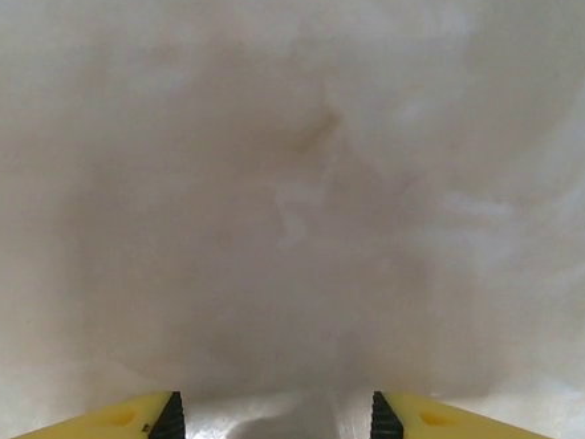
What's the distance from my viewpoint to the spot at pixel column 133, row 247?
9.0 cm

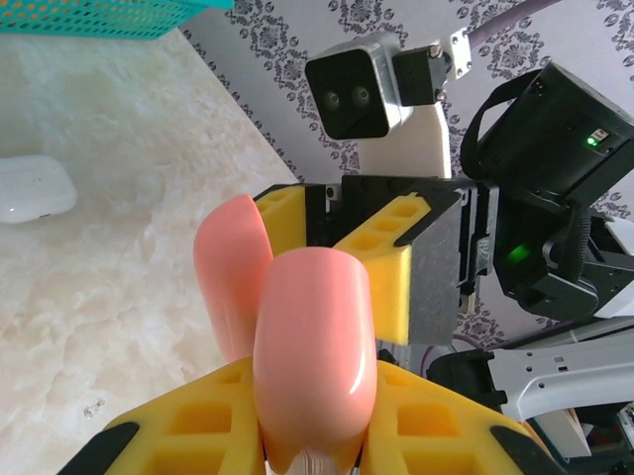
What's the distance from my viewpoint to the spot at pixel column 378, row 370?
7.8 cm

